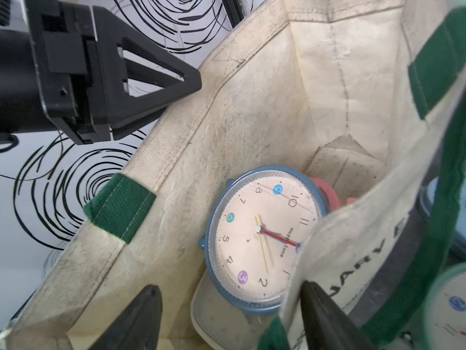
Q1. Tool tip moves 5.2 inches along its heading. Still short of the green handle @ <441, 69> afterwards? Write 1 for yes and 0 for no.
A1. 0

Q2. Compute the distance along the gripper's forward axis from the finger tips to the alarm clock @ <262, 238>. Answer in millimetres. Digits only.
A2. 88

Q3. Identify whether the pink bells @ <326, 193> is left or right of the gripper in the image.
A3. right

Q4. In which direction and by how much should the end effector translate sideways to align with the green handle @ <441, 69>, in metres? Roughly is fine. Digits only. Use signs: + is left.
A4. -0.11

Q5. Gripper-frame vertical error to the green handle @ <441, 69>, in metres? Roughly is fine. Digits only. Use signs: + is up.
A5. 0.08

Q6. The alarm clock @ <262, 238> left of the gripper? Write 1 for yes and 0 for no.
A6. 0

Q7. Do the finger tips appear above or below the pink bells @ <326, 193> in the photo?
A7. below

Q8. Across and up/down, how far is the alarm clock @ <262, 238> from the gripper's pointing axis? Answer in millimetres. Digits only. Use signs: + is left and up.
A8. -28, -52

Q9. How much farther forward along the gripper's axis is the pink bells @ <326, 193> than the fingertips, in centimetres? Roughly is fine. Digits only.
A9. 11

